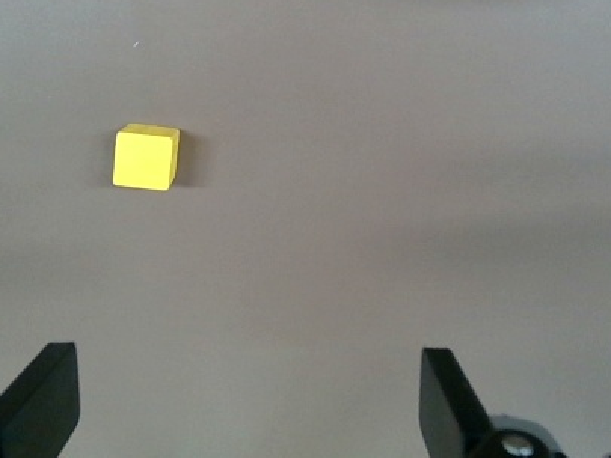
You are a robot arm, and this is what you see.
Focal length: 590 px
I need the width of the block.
5.5 centimeters

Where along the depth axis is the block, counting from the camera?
51.8 centimeters

